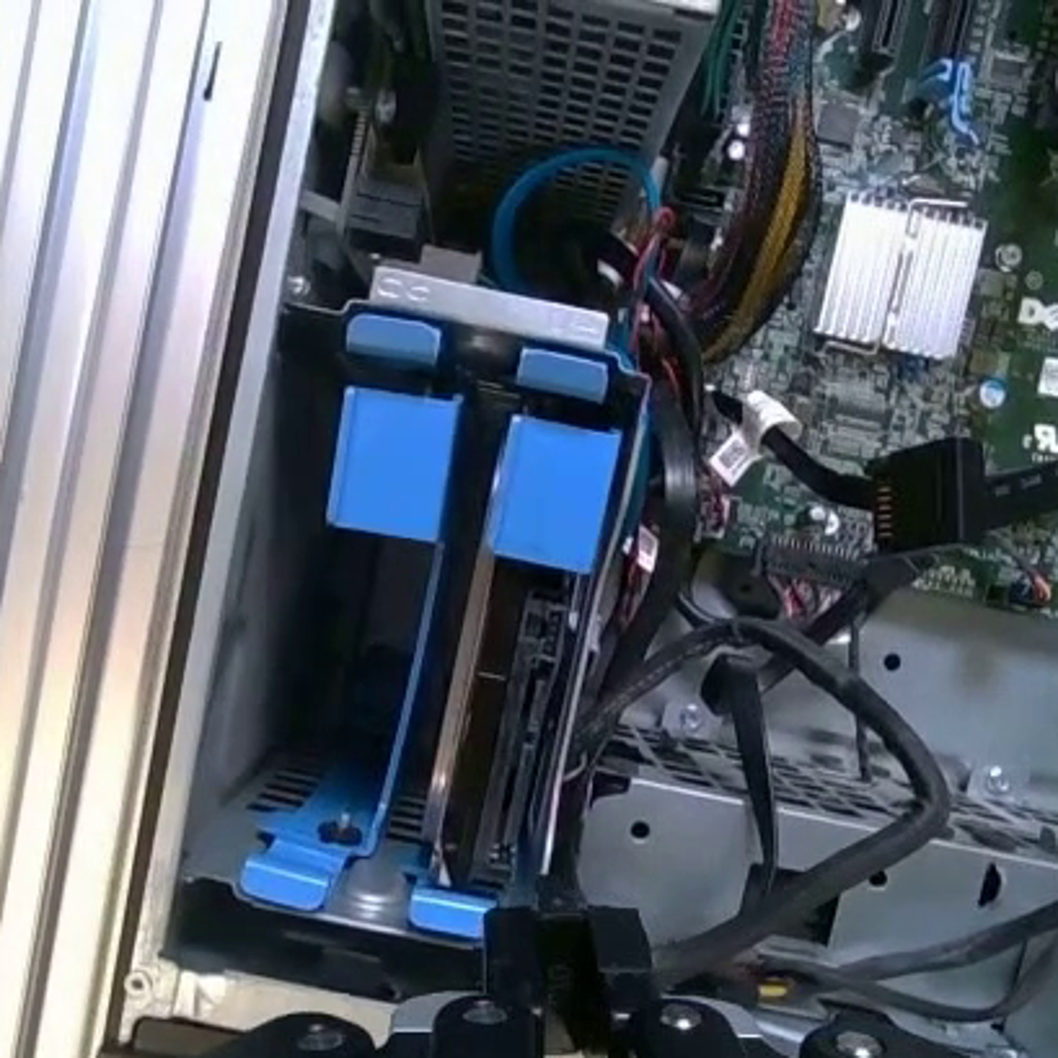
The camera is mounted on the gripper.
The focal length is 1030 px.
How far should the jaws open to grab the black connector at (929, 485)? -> A grasp on the black connector at (929, 485) requires a jaw opening of about 1.4 centimeters.
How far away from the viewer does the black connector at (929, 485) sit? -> The distance between the lens and the black connector at (929, 485) is 13.0 centimeters.
